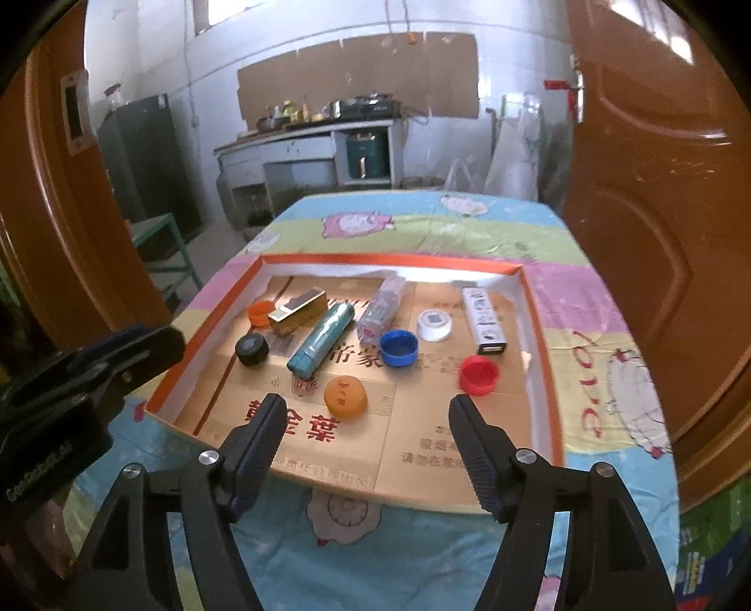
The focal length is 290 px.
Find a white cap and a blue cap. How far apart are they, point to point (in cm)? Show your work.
White cap: pixel (434, 323), depth ≈ 23.8 cm
Blue cap: pixel (397, 344), depth ≈ 23.3 cm
Offset in the image plane ≈ 3.6 cm
Depth offset = 23.8 − 23.3 = 0.5 cm
Distance = √(offset in the image plane² + depth offset²) = √(3.6² + 0.5²) = 3.6 cm
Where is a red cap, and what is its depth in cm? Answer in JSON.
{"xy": [478, 372], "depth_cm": 20.4}
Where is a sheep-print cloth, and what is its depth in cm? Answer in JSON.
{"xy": [314, 550], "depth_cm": 13.1}
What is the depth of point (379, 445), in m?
0.18
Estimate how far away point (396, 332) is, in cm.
23.5
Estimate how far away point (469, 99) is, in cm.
141.3
